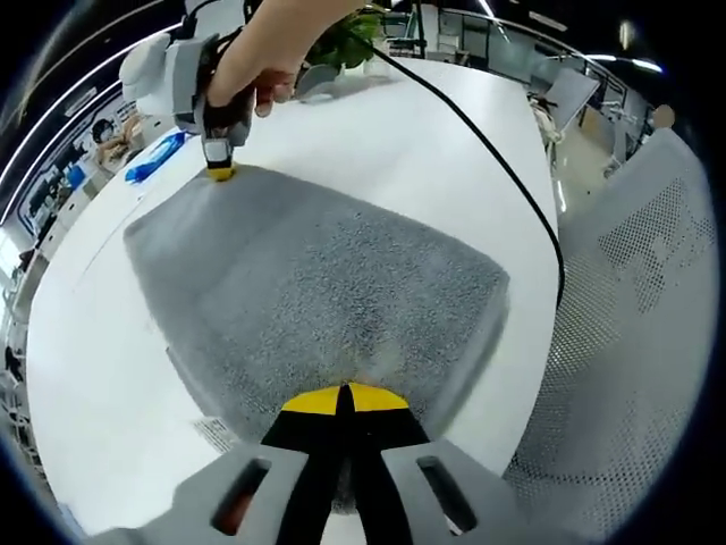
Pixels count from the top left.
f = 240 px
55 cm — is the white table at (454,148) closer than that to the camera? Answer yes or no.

yes

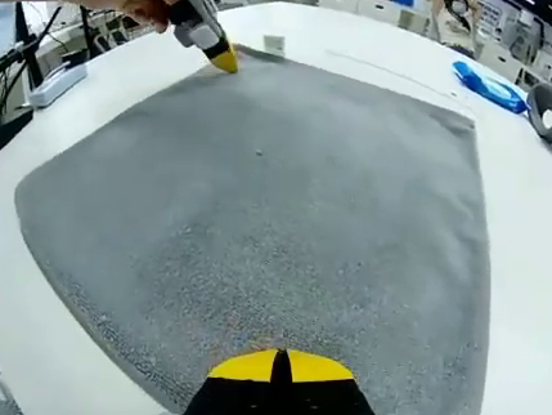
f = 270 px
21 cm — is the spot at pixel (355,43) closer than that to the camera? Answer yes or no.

no

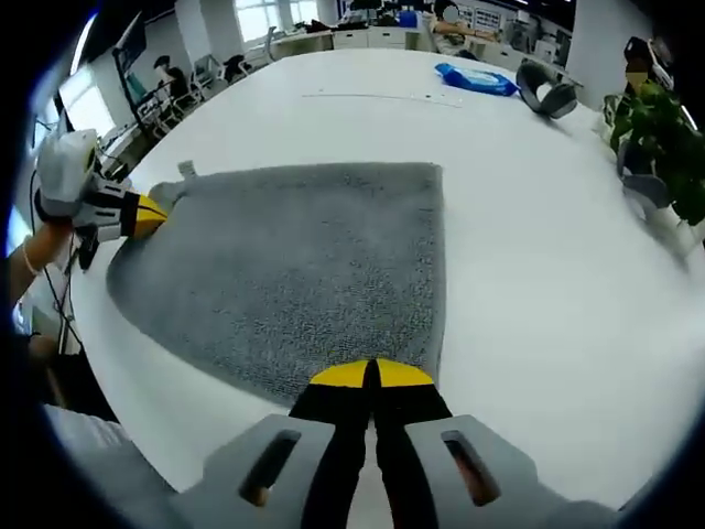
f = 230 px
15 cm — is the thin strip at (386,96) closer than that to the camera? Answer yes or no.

no

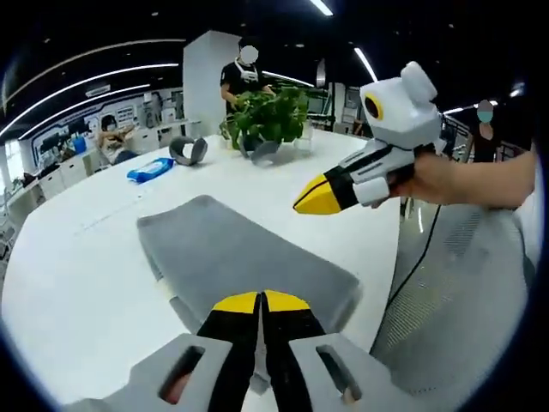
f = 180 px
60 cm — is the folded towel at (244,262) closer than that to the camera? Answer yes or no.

yes

